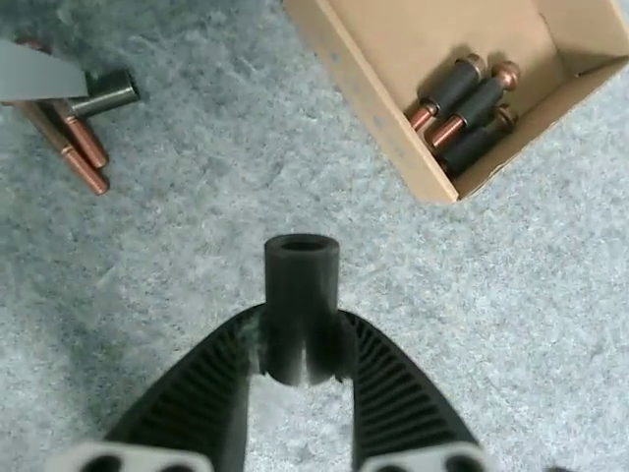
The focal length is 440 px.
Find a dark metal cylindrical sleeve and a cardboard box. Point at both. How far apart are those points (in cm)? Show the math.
Dark metal cylindrical sleeve: pixel (300, 320), depth: about 10.9 cm
Cardboard box: pixel (380, 48), depth: about 28.1 cm
Gap across the image: about 14.5 cm
Depth gap = 28.1 - 10.9 = 17.2 cm
Distance = sqrt(gap across the image^2 + depth gap^2) = sqrt(14.5^2 + 17.2^2) = 22.5 cm
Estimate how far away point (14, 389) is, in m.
0.257
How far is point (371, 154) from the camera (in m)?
0.288
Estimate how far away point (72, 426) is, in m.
0.265
